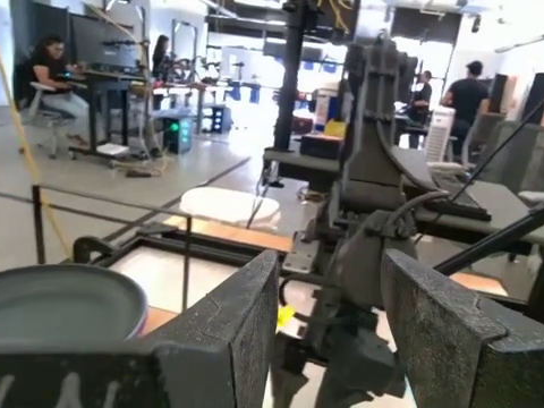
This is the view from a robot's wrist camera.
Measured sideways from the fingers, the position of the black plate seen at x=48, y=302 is 11.7 inches to the left.
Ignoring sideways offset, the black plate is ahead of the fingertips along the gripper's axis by 10.0 inches.
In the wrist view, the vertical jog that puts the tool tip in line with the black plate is 7.4 inches down.
